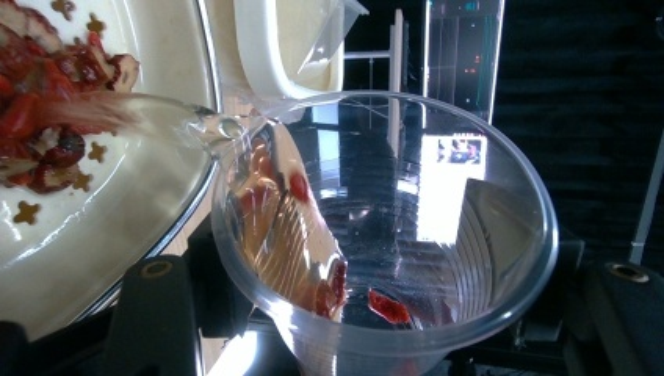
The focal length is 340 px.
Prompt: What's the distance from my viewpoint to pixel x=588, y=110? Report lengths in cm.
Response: Estimated at 189.6 cm.

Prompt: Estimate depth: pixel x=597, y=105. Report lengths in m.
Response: Its depth is about 1.880 m.

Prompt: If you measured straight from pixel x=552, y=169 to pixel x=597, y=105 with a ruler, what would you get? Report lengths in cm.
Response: roughly 41.9 cm

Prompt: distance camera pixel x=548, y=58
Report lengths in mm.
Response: Roughly 1817 mm.

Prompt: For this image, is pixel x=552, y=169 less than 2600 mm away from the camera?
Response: Yep.

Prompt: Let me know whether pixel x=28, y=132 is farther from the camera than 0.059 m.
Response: Yep.

